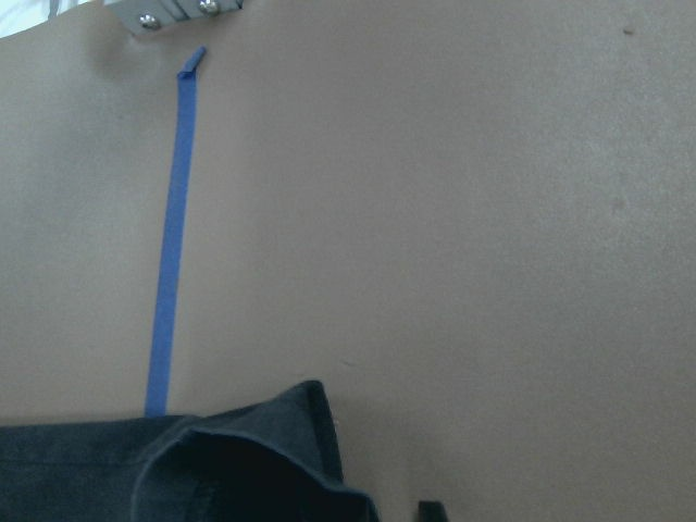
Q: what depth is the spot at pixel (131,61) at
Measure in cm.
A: ~25.7 cm
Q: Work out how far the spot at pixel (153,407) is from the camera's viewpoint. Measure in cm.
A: ~20.0 cm
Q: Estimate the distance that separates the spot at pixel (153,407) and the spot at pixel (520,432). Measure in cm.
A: ~13.8 cm
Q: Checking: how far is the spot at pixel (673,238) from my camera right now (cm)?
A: ~16.1 cm
